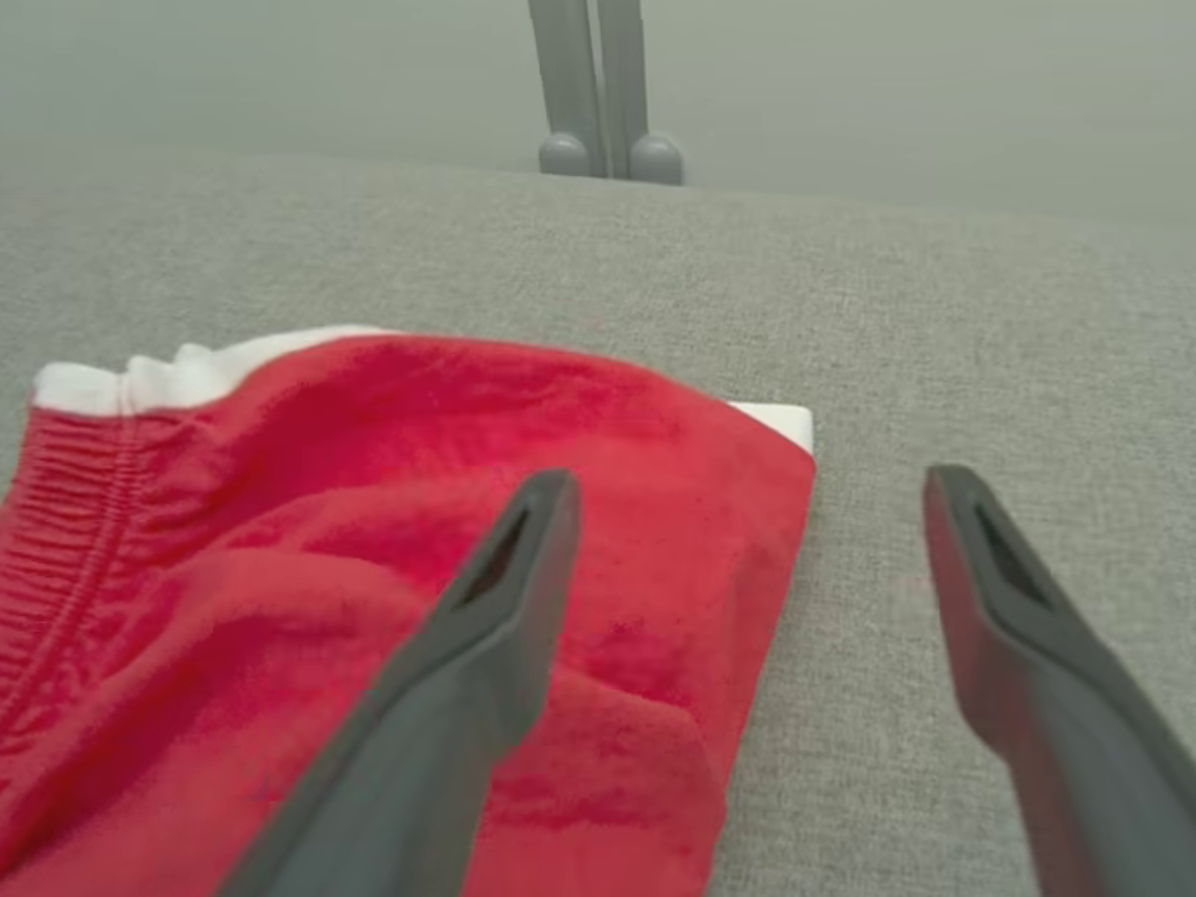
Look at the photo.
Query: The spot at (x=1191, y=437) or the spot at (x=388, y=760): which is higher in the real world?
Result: the spot at (x=388, y=760)
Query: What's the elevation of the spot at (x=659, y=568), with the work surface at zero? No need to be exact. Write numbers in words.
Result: four centimetres
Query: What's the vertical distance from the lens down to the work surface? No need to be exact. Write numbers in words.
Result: sixteen centimetres
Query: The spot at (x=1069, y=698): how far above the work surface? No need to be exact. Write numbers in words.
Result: nine centimetres
